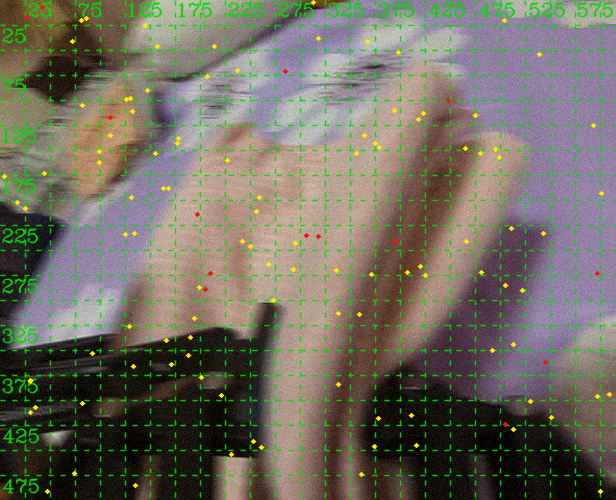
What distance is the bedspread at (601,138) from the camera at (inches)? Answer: About 6.1 inches.
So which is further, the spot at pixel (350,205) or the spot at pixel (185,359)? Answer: The spot at pixel (185,359).
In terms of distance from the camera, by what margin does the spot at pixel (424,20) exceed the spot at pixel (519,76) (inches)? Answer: About 5.2 inches.
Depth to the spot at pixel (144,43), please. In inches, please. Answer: About 21.3 inches.
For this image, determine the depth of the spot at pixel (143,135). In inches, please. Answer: About 23.7 inches.
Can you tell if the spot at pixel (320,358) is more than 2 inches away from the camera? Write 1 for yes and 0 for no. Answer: 1
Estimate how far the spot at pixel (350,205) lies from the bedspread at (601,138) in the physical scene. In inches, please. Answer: About 7.7 inches.
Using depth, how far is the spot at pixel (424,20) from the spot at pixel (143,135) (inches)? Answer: About 21.0 inches.
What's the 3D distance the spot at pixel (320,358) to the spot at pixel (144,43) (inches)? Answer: About 27.8 inches.
